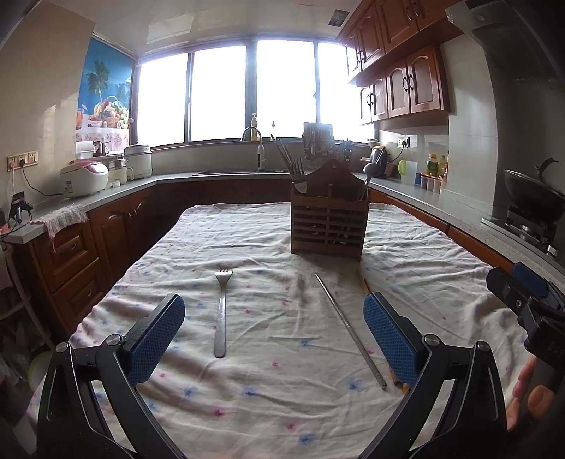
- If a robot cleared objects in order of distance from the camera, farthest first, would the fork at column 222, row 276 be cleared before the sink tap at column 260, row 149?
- No
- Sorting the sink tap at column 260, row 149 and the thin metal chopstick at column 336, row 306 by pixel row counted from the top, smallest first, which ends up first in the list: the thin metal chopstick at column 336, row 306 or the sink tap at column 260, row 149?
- The sink tap
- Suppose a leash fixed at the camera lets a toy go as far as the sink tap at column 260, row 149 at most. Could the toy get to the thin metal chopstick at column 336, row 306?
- Yes
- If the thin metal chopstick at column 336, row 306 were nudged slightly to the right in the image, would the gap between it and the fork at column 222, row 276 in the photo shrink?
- No
